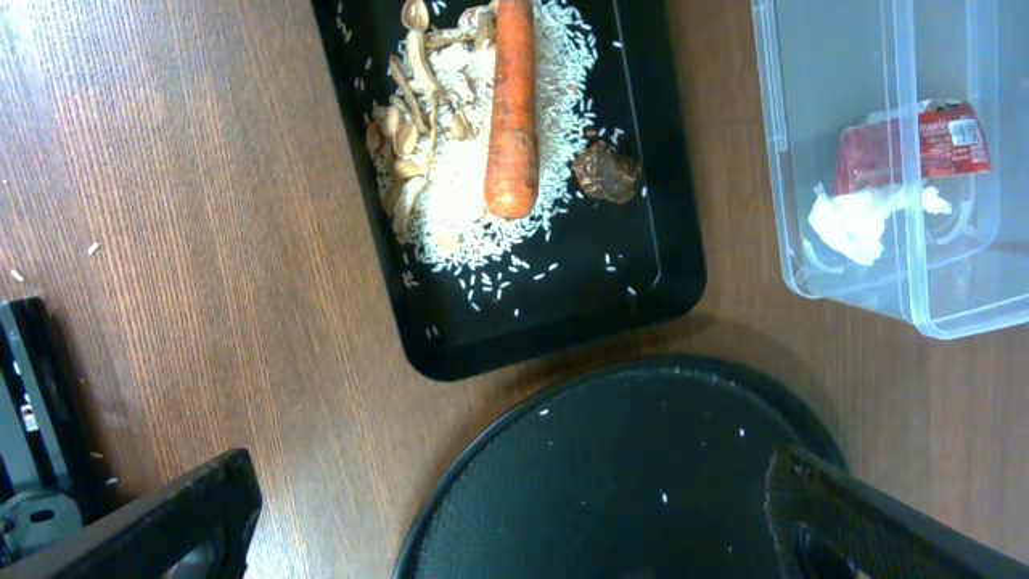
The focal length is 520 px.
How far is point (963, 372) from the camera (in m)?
0.433
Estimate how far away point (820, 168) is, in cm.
34.1
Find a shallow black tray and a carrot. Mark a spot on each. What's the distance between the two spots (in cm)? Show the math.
Shallow black tray: pixel (576, 306), depth ≈ 34.3 cm
Carrot: pixel (512, 168), depth ≈ 27.9 cm
Gap in the image plane ≈ 8.6 cm
Depth gap = 34.3 - 27.9 = 6.4 cm
Total distance = sqrt(gap in the image plane^2 + depth gap^2) = sqrt(8.6^2 + 6.4^2) = 10.7 cm
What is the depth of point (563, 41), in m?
0.313
